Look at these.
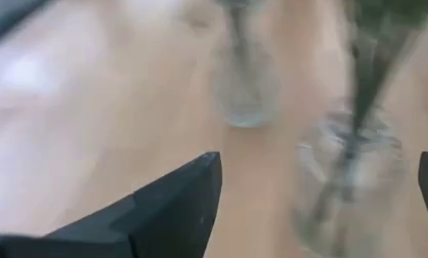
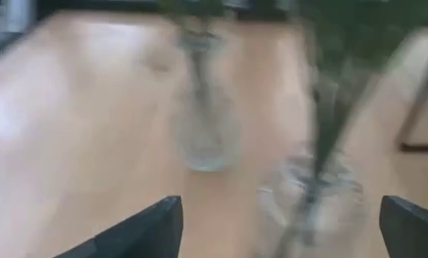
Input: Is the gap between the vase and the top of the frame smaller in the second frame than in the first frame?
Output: no
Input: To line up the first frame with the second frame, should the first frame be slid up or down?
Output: down
